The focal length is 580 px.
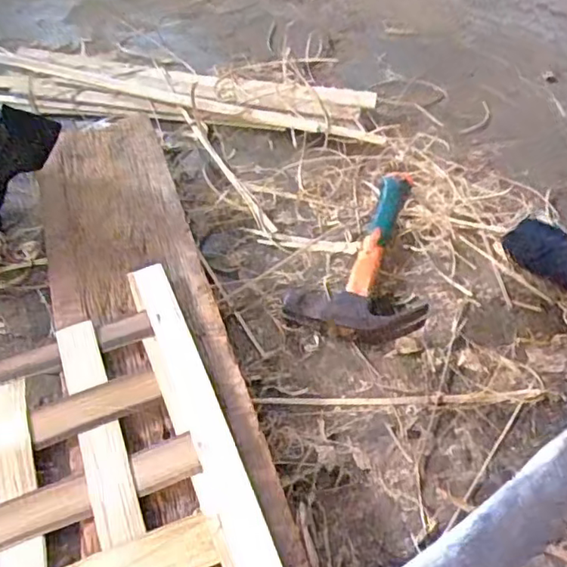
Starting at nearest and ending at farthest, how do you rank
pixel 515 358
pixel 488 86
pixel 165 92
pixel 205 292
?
pixel 205 292
pixel 515 358
pixel 165 92
pixel 488 86

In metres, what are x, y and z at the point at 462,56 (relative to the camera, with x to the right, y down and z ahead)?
(0.255, -0.324, 0.837)

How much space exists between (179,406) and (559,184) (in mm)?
483

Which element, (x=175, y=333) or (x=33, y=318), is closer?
(x=175, y=333)

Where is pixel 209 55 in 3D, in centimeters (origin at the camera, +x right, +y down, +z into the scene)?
(-9.7, -30.0, 76.5)

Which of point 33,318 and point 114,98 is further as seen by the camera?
point 114,98

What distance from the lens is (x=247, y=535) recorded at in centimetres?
29.0

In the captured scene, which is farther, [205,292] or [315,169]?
[315,169]

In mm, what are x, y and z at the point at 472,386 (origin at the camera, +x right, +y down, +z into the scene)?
(141, 77, 433)

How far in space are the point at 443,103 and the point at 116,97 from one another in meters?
0.393

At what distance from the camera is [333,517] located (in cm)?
36.0

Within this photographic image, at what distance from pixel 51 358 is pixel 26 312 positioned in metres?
0.103

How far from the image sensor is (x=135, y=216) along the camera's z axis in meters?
0.463

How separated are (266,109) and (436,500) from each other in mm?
453

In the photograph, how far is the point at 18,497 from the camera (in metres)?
0.311

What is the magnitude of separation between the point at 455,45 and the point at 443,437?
66.1 centimetres

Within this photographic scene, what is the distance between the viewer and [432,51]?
836 millimetres

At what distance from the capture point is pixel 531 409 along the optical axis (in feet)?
1.378

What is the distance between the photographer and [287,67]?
2.349 ft

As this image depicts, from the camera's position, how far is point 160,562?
11.19 inches

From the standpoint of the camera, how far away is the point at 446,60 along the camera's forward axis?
0.809 m

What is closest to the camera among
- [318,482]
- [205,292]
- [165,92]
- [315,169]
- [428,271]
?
[318,482]

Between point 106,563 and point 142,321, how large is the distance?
152 mm
